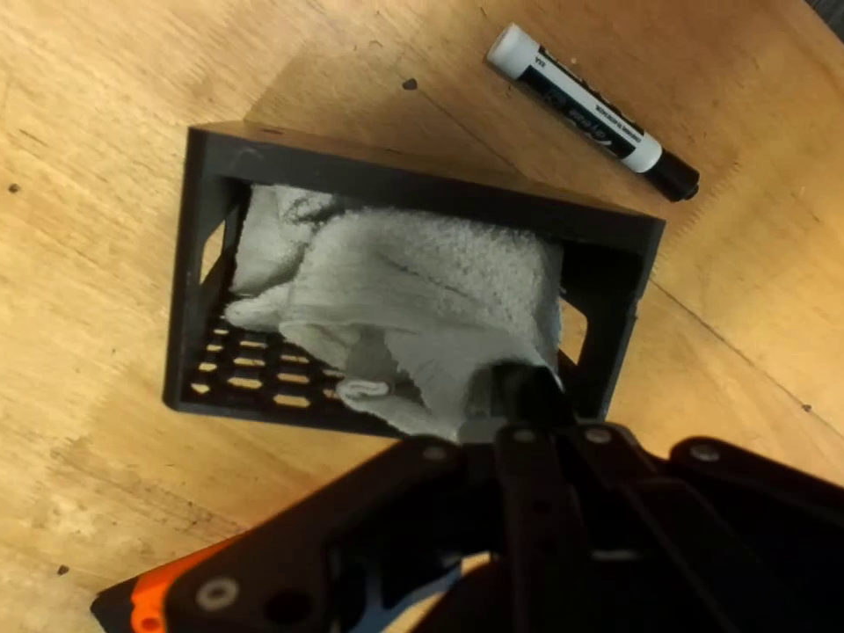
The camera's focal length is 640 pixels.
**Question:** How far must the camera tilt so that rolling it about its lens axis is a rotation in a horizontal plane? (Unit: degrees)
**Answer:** 19 deg

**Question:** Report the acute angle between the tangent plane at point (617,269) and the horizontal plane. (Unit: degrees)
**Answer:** 84 deg

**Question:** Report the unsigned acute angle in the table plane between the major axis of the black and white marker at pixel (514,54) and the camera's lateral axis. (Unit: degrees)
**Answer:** 34 deg

